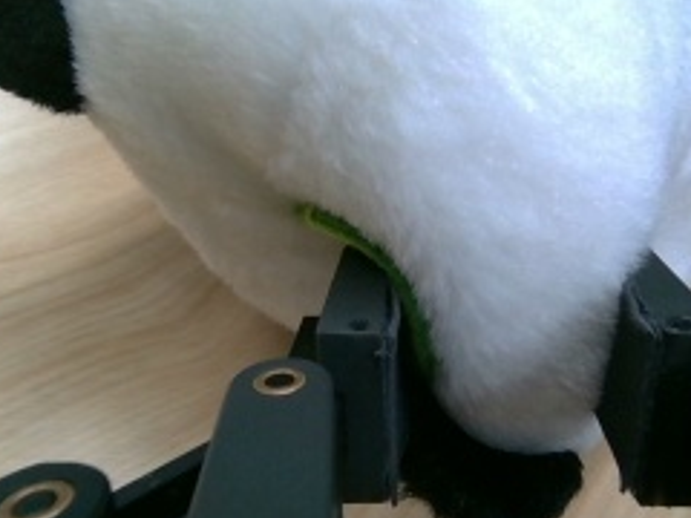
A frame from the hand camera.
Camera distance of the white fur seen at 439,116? 0.074 m
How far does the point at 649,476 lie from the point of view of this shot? 0.070 m
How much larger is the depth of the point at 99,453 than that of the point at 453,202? 0.061 m
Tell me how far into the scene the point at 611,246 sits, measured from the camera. 0.078 m
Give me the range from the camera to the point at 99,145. 0.190 m
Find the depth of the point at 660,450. 0.070 m
